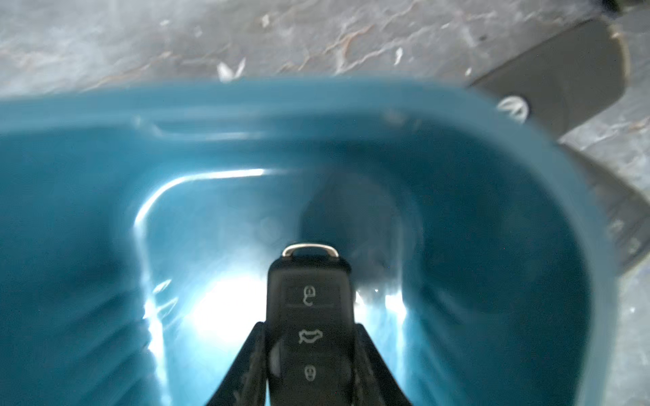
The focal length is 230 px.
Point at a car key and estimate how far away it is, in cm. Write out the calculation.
Location: (310, 293)
Endpoints: (265, 324), (354, 324)
Size in pixels = 354 - 265 = 89 px
Physical size: about 3.1 cm
Distance = focal length * physical size / size in pixels = 230 * 3.1 / 89 = 8.0 cm
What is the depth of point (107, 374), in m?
0.098
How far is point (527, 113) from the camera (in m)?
0.085
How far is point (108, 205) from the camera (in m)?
0.088
